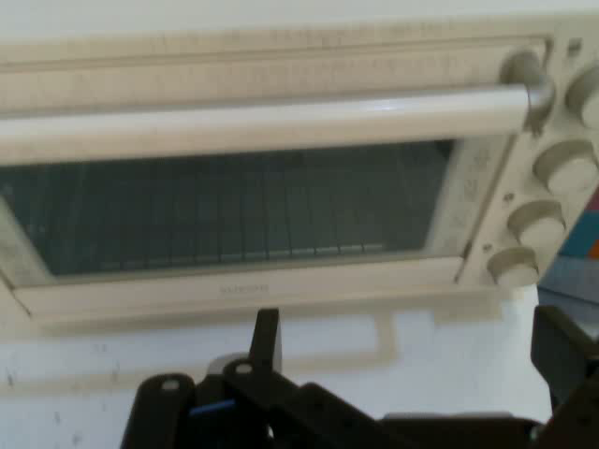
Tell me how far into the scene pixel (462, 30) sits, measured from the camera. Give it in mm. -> 317 mm
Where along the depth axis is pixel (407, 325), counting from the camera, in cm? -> 53.2 cm
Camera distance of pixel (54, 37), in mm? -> 308 mm
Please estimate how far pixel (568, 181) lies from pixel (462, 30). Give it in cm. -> 14.2 cm
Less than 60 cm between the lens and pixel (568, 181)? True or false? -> true
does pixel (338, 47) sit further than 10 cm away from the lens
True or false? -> true
